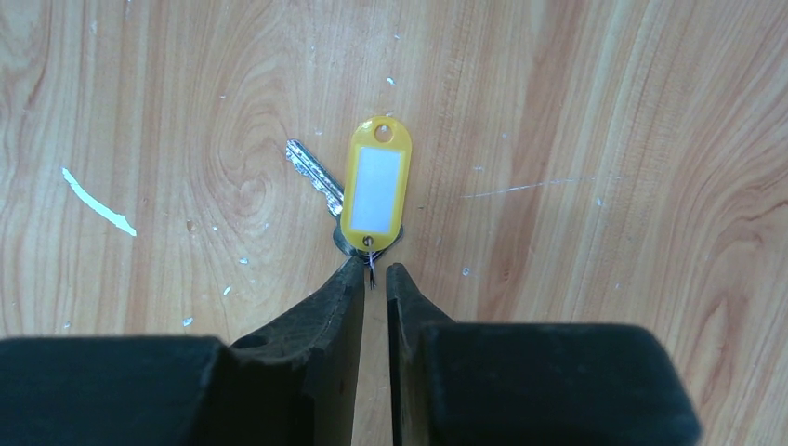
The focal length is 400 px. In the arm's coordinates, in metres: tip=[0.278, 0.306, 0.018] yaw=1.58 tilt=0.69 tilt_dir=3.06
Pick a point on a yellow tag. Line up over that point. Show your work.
Yellow tag: at (378, 158)
Spot straight below the gripper: (373, 266)
Error right in the image: about 0.002 m
Error up in the image: about 0.041 m
Image right, in the arm's axes = (cos(yaw), sin(yaw)) = (cos(1.58), sin(1.58)) = (-0.009, 1.000)
Image up, in the arm's axes = (-sin(yaw), cos(yaw)) = (-1.000, -0.009)
Move = error right * image right + error up * image up = 0.002 * (-0.009, 1.000) + 0.041 * (-1.000, -0.009) = (-0.041, 0.002) m
Target = tip + move = (0.278, 0.306) + (-0.041, 0.002) = (0.237, 0.308) m
Distance to move = sqrt((-0.041)^2 + 0.002^2) = 0.041 m
Already lined up (within 0.02 m)? 0.041 >= 0.02, so no
